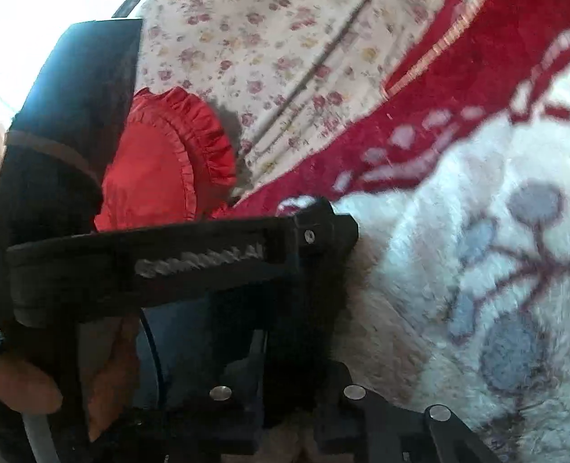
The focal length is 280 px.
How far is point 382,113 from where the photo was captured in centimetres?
22.9

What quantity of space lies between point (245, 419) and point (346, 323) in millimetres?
71

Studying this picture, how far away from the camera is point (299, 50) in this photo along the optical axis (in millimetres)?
394

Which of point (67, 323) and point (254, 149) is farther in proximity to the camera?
point (254, 149)

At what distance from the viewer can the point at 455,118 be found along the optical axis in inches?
5.83

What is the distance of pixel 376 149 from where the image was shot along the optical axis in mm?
195

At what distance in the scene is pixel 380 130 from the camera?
0.212 metres

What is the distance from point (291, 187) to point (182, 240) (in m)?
0.199

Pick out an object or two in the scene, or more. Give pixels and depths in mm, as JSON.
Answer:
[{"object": "red ruffled cushion", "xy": [169, 160], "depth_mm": 424}]

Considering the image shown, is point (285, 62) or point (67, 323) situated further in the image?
point (285, 62)

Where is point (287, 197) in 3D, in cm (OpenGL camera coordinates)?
(0.2, 2.9, -24.0)

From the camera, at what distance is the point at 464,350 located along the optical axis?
0.260 feet

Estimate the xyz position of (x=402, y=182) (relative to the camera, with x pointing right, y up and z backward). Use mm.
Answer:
(69, 30, -154)

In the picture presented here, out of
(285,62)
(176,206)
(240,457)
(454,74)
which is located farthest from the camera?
(176,206)

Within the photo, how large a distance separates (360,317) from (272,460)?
80mm

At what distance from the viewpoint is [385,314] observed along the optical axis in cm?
11.3

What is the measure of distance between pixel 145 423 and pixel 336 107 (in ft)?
1.465

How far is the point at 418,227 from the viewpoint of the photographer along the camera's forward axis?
0.127 m
